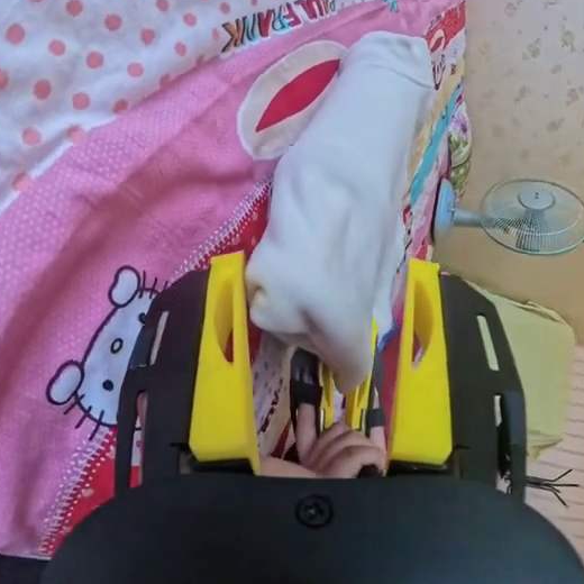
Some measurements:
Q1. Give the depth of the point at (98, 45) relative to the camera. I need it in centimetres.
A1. About 9.3 cm.

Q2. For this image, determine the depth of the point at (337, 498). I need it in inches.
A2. About 2.0 in.

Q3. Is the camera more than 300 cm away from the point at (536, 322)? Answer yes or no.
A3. No.

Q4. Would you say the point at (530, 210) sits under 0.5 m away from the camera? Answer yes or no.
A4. No.

